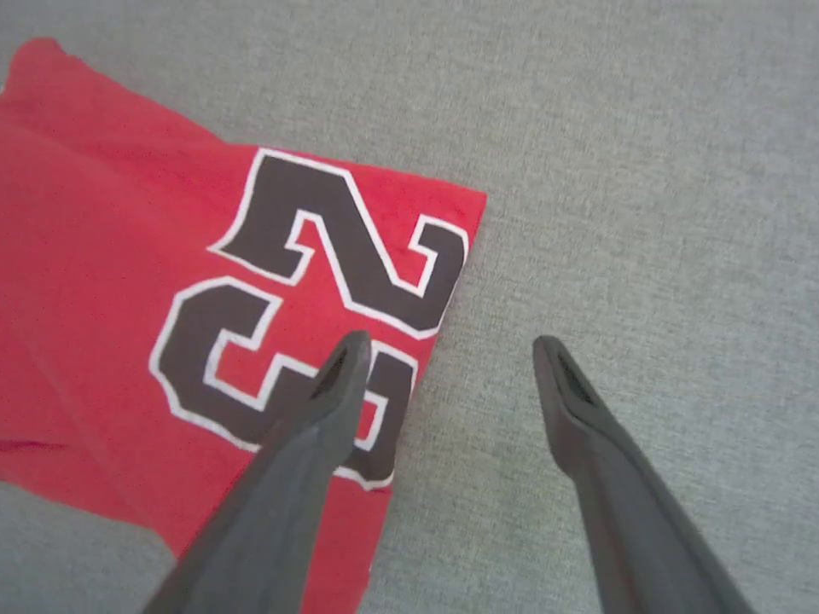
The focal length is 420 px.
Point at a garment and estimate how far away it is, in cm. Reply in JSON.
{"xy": [58, 300], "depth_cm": 14.0}
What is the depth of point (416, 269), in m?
0.143
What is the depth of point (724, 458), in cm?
13.9
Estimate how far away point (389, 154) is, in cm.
16.4
